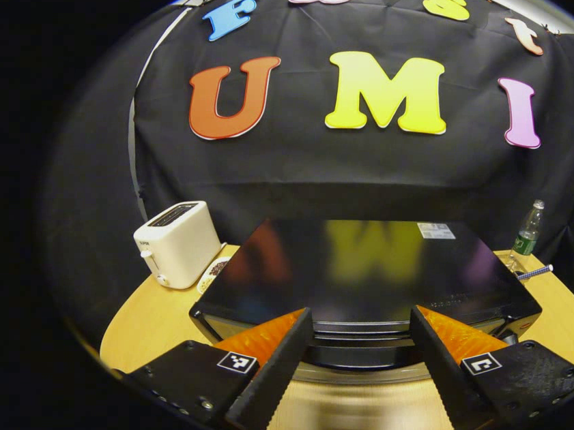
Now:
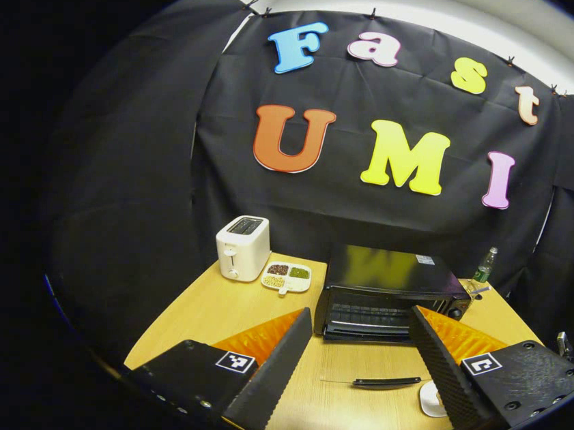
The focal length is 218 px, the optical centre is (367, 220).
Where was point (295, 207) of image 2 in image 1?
[246, 180]
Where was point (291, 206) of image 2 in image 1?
[241, 179]
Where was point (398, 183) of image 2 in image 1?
[381, 123]
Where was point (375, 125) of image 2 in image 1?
[334, 58]
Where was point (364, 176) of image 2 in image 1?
[330, 121]
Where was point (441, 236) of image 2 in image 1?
[458, 190]
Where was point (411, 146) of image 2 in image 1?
[391, 75]
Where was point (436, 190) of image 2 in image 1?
[439, 127]
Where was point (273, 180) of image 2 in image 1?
[217, 153]
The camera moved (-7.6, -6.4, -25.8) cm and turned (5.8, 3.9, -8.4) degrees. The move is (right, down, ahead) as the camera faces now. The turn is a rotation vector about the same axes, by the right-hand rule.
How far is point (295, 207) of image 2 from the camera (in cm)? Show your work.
Same point in image 1: (246, 180)
Lens distortion: too large to triangulate
Depth ≈ 74.5 cm
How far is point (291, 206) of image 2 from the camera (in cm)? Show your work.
Same point in image 1: (241, 179)
Lens distortion: too large to triangulate
Depth ≈ 74.2 cm
